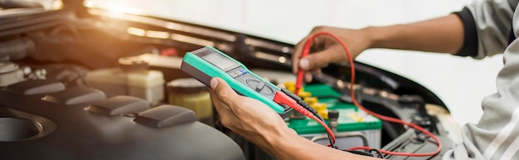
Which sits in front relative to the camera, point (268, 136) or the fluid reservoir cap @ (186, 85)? It's point (268, 136).
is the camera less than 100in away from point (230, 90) yes
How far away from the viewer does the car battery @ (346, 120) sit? The camera is 158.4cm from the car battery @ (346, 120).
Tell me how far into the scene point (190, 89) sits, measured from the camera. Close to 167.5cm.
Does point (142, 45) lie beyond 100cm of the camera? yes
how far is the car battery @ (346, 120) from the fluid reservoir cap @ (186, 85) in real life Straight line: 33.2cm.
